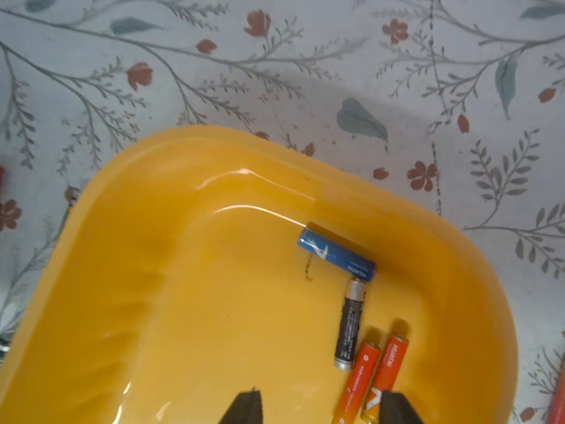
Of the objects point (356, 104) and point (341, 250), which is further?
point (356, 104)

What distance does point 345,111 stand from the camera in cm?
18.7

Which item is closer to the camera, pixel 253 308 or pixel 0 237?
pixel 253 308

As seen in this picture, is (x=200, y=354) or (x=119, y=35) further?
(x=119, y=35)

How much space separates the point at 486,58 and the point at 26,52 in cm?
27.6

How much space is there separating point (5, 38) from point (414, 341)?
0.963 ft

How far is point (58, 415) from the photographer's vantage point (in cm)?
14.0

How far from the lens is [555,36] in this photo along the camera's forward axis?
0.176 metres

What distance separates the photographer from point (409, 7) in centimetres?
19.1

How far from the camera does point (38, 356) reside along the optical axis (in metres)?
0.123

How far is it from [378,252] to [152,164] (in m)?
0.115

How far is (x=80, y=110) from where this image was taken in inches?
8.21

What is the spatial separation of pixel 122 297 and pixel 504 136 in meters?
0.215

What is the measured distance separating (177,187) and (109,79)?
3.93 inches

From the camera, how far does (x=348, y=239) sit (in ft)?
0.561

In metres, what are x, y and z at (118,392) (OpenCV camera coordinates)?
(-0.084, 0.088, 0.172)

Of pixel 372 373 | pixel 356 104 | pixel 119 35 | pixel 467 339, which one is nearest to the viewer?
pixel 467 339

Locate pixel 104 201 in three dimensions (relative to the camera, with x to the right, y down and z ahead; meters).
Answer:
(-0.065, -0.003, 0.126)

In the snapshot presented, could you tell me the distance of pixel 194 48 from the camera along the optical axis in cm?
20.5

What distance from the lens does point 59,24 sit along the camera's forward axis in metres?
0.217

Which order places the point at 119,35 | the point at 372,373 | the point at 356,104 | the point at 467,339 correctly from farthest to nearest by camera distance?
the point at 119,35 > the point at 356,104 > the point at 372,373 > the point at 467,339

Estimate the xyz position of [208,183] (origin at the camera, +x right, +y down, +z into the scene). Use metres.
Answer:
(-0.036, -0.013, 0.167)

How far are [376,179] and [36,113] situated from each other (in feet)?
0.671
